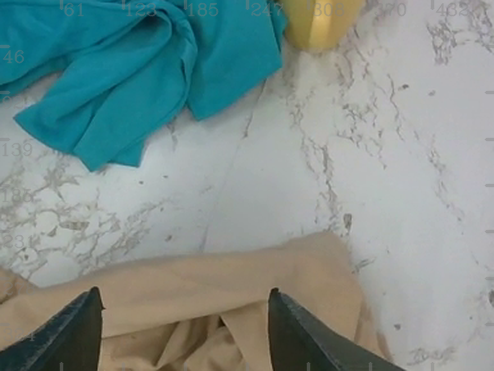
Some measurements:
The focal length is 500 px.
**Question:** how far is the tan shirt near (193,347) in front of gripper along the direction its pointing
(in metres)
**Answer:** 0.097m forward.

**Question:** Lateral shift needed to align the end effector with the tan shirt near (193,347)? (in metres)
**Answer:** 0.005m right, roughly.

